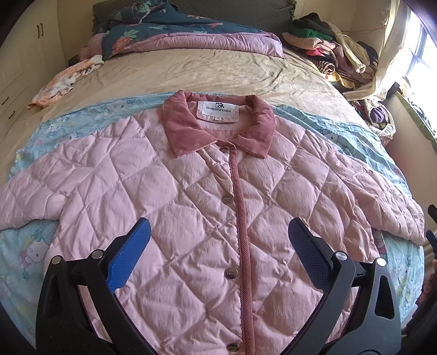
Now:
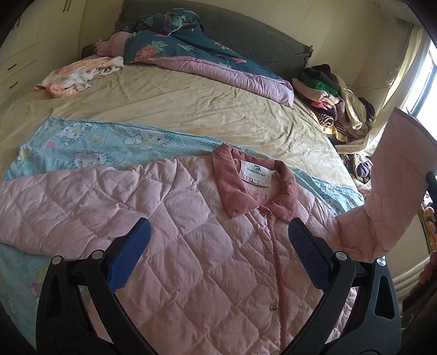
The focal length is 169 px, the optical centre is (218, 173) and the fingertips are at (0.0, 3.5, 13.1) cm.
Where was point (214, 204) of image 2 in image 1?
[160, 146]
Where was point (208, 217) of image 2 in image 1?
[152, 160]
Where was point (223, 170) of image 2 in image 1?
[171, 111]
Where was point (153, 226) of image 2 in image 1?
[94, 176]
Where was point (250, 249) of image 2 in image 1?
[198, 190]
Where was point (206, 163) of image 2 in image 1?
[157, 111]
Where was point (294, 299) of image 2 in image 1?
[268, 262]
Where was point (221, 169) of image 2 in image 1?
[169, 111]
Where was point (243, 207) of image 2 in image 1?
[193, 144]
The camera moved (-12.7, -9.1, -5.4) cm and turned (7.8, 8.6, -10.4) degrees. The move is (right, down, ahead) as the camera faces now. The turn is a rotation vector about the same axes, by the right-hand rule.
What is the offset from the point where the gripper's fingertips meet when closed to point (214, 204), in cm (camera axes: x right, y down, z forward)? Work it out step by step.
In image 1: (160, 146)
Lens distortion: small
Corrected for the turn = (160, 146) rotated by (-7.8, -8.6, 10.4) degrees = (135, 155)
Parallax in x = 135 − 214 = -79 px
Pixels from centre = 135 − 218 = -83 px
Depth = (focal length × move right − pixels from centre × move ahead) / parallax = (169 × (-12.7) − (-83) × (-5.4)) / (-79) = (-2146.3 − 448.2) / (-79) = -2594.5 / (-79) = 32.8 cm
Right of the camera = (x − centre x) × depth / focal length = (214 − 218) × 32.8 / 169 = -0.8 cm
Down from the camera = (y − centre y) × depth / focal length = (204 − 173) × 32.8 / 169 = 6.0 cm
Offset = (right, down, depth) − fingertips = (-0.8, 6.0, 32.8) − (0.0, 3.5, 13.1) = (-0.8, 2.5, 19.7) cm
Is that point where the fingertips would close? no
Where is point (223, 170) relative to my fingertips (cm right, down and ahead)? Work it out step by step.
In image 1: (171, 111)
Lens distortion: small
Corrected for the turn = (171, 111) rotated by (-7.8, -8.6, 10.4) degrees = (155, 124)
Parallax in x = 155 − 223 = -68 px
Pixels from centre = 155 − 218 = -63 px
Depth = (focal length × move right − pixels from centre × move ahead) / parallax = (169 × (-12.7) − (-63) × (-5.4)) / (-68) = (-2146.3 − 340.2) / (-68) = -2486.5 / (-68) = 36.6 cm
Right of the camera ≈ 1.0 cm
Down from the camera ≈ -0.8 cm
Offset = (right, down, depth) − fingertips = (1.0, -0.8, 36.6) − (0.0, 3.5, 13.1) = (1.0, -4.3, 23.5) cm
Is that point where the fingertips would close? no
